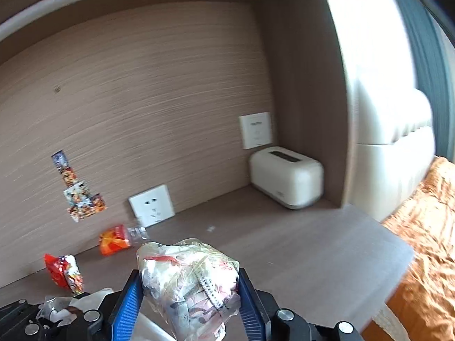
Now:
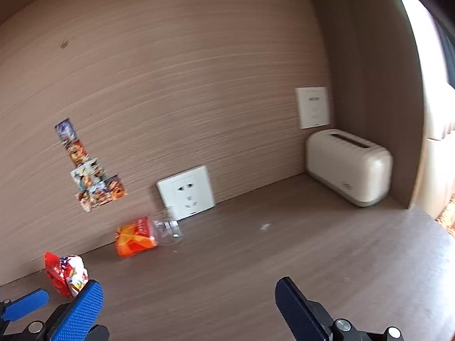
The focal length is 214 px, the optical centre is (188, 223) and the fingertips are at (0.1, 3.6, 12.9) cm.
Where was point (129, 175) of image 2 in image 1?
[108, 194]
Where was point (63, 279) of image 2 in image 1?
[61, 272]
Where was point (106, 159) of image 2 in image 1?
[91, 182]
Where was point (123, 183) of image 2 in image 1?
[104, 200]
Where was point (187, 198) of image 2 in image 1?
[152, 209]
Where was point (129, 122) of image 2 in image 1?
[108, 153]
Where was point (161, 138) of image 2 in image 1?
[132, 165]
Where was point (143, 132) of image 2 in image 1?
[118, 161]
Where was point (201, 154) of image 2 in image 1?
[162, 175]
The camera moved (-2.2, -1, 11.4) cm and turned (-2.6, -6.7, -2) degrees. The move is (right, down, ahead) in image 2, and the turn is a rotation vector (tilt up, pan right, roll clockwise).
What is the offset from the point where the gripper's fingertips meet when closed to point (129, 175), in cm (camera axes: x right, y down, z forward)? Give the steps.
In image 1: (108, 194)
Lens distortion: small
Without the rotation = (108, 194) rotated by (2.6, 6.7, 2) degrees = (136, 183)
Shift in y = 183 - 175 = 8 px, too small to triangulate
Depth by eye ~ 33.8 cm
Right of the camera ~ -9.8 cm
Down from the camera ~ -7.8 cm
From the fingertips = (right, down, depth) - fingertips = (-9.8, -7.8, 33.8) - (0.1, 3.6, 12.9) = (-9.9, -11.4, 20.9) cm
Is that point where the fingertips would close? no
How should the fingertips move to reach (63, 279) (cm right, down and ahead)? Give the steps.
In image 1: (61, 272)
Lens distortion: too large to triangulate
Depth by eye ~ 26.1 cm
Right of the camera ~ -18.0 cm
Down from the camera ~ 8.1 cm
From the fingertips = (right, down, depth) - fingertips = (-18.0, 8.1, 26.1) - (0.1, 3.6, 12.9) = (-18.1, 4.5, 13.2) cm
Is that point where the fingertips would close? no
